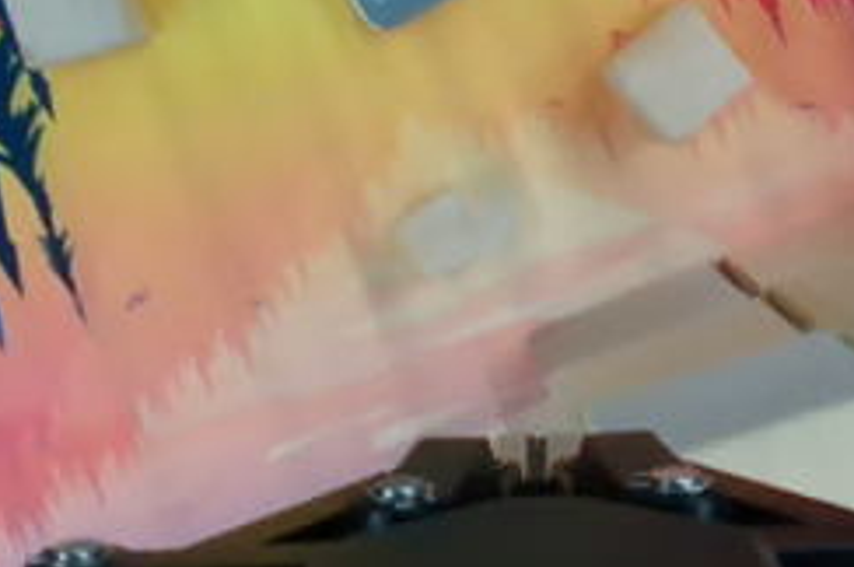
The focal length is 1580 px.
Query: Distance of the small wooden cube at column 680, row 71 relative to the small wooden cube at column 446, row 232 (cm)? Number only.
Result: 8.4
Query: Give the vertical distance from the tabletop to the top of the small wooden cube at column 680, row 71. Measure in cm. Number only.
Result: 2.9
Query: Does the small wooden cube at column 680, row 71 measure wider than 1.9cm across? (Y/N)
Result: Y.
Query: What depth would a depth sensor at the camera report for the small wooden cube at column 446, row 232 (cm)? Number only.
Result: 46.6
